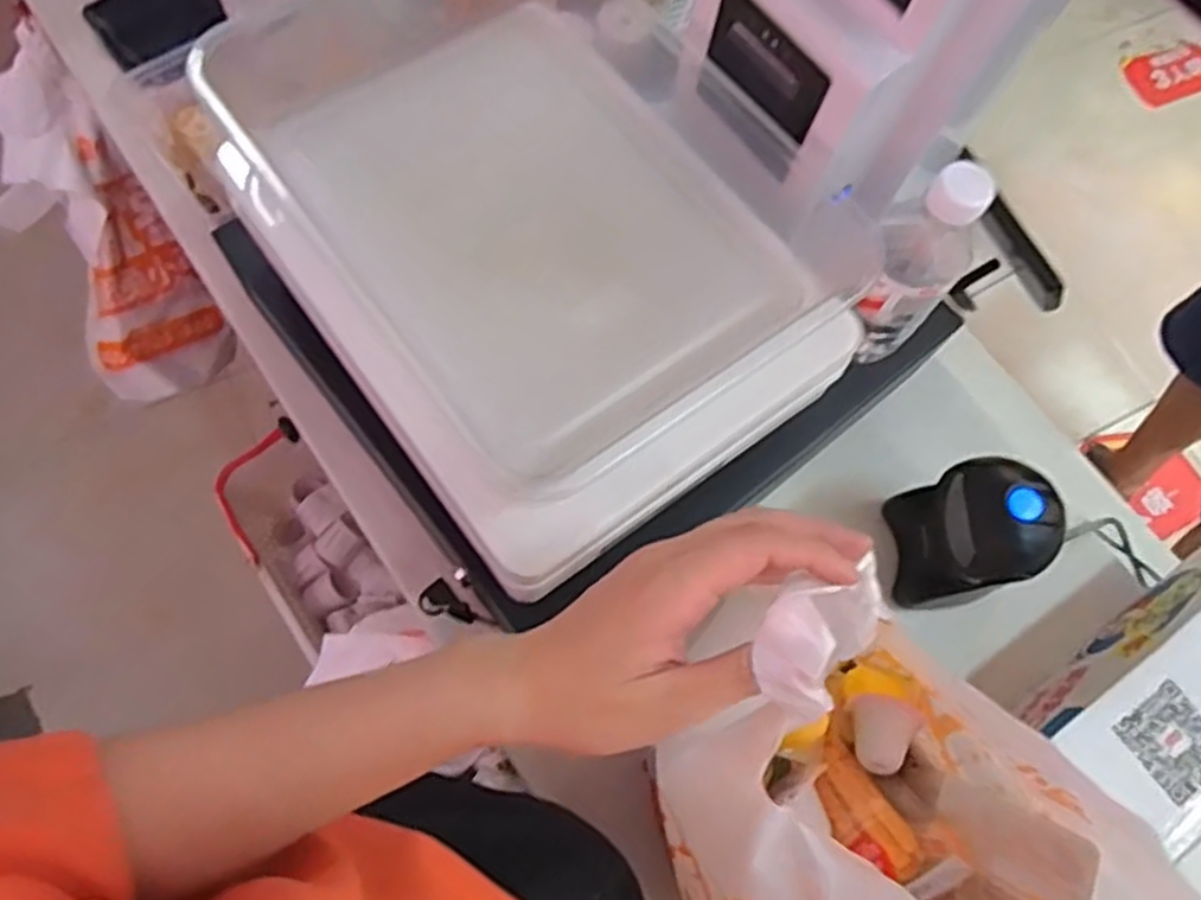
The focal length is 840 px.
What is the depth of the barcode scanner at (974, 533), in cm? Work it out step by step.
Edges: (881, 519), (1067, 519)
True span ≈ 13.5 cm
Span in the image = 1067 - 881 = 186 px
Depth = focal length × true span / span in the image = 840 × 13.5 / 186 = 61.0 cm
